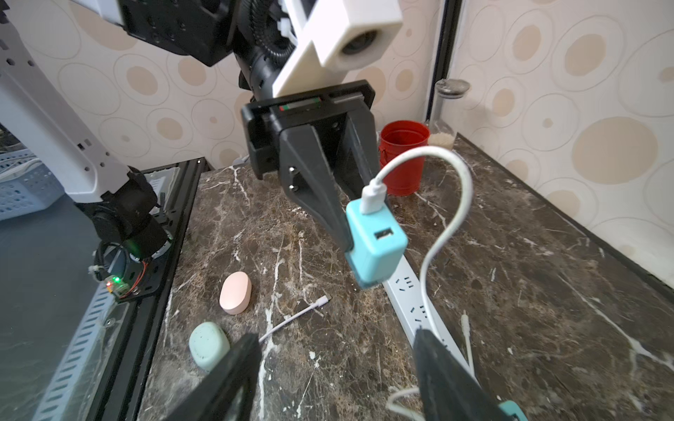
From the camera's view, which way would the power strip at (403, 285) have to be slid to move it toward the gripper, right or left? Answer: left
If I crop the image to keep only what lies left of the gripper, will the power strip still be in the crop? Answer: no
